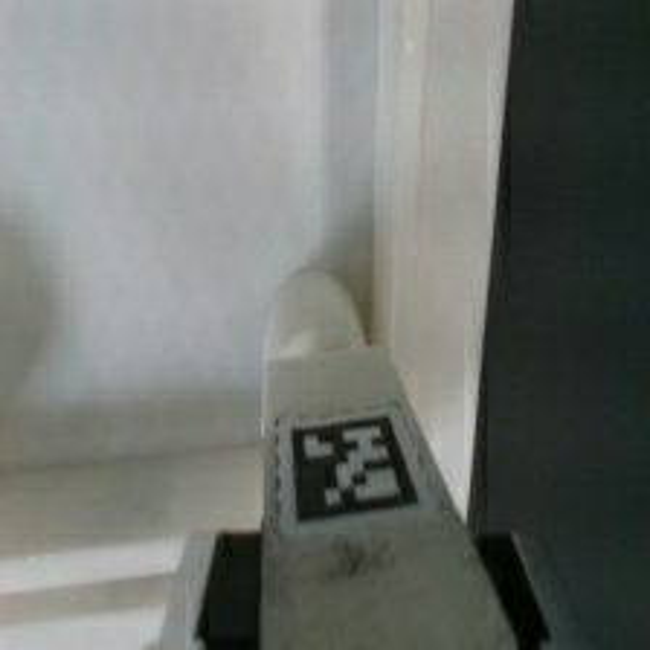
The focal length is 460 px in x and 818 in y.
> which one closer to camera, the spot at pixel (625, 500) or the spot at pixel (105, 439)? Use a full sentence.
Of the spot at pixel (625, 500) and the spot at pixel (105, 439), the shallower in depth is the spot at pixel (105, 439).
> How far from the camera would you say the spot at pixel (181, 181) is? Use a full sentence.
The range from the camera to the spot at pixel (181, 181) is 13.5 cm.
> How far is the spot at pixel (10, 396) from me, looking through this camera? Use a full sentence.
The range from the camera to the spot at pixel (10, 396) is 14.3 cm.
